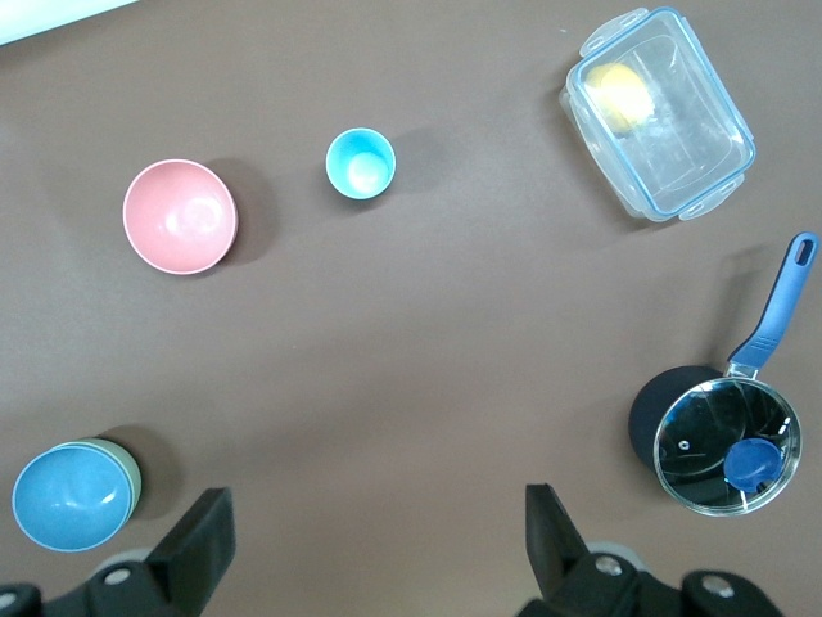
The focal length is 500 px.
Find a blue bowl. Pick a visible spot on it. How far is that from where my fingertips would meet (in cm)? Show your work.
Where the fingertips would meet: at (381, 491), depth ≈ 16.4 cm
Blue bowl: at (72, 495), depth ≈ 64.5 cm
Forward = object depth - fingertip depth = 64.5 - 16.4 = 48.1 cm
Right of the fingertips ≈ -43.7 cm
Down from the fingertips ≈ 18.3 cm
Distance = √(forward² + right² + down²) = √(48.1² + (-43.7)² + 18.3²) = 67.5 cm
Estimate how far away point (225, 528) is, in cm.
14.5
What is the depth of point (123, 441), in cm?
68.1
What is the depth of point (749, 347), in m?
0.57
